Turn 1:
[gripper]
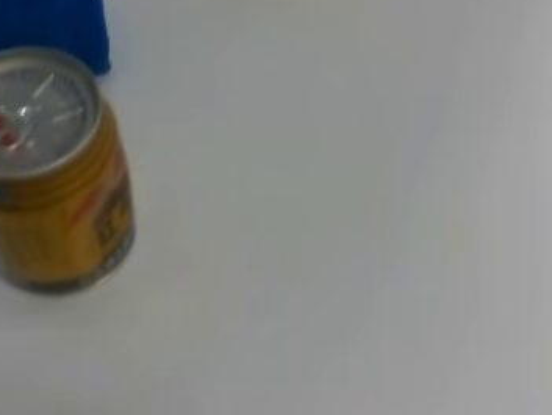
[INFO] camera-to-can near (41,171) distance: 0.341 m.
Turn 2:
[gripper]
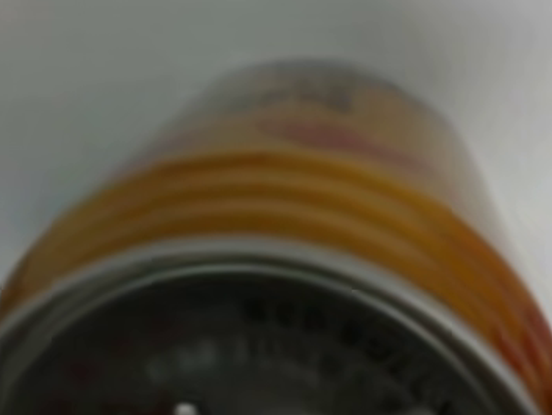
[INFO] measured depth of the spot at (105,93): 0.165 m.
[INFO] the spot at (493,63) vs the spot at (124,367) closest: The spot at (124,367).
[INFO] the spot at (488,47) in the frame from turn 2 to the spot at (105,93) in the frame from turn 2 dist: 0.066 m.
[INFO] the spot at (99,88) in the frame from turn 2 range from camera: 0.164 m.
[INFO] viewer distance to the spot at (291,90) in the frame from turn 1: 0.474 m.
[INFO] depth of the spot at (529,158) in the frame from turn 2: 0.159 m.
